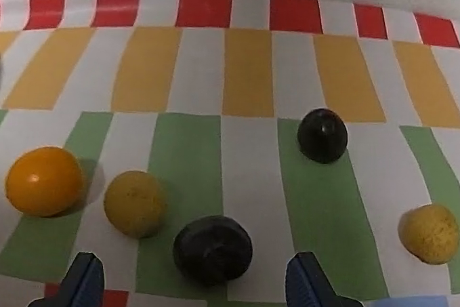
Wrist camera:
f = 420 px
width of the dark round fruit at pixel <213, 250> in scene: 30 millimeters.
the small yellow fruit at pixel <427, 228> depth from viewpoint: 159 millimeters.
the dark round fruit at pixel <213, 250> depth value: 153 millimeters.
